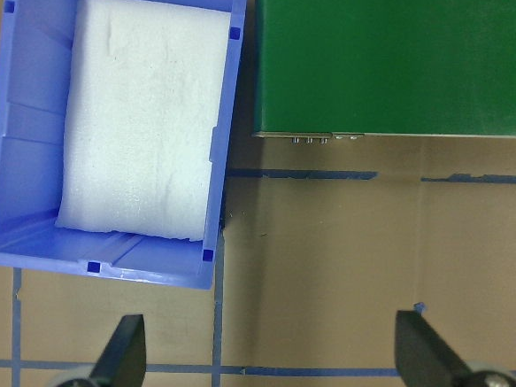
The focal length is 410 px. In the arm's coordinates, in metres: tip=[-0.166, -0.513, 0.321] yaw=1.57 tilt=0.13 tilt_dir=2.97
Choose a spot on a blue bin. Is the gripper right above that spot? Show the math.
Blue bin: pixel (19, 236)
Going straight down, the gripper lands at: (242, 228)
Error right in the image ≈ -0.214 m
Error up in the image ≈ 0.009 m
Image right, in the arm's axes = (cos(yaw), sin(yaw)) = (cos(1.57), sin(1.57)) = (0.001, 1.000)
Image up, in the arm's axes = (-sin(yaw), cos(yaw)) = (-1.000, 0.001)
Move = error right * image right + error up * image up = -0.214 * (0.001, 1.000) + 0.009 * (-1.000, 0.001) = (-0.009, -0.214) m
New position = tip + move = (-0.166, -0.513) + (-0.009, -0.214) = (-0.175, -0.727) m
Distance to move = sqrt((-0.009)^2 + (-0.214)^2) = 0.214 m
Lined up (within 0.02 m)? 0.214 >= 0.02, so no
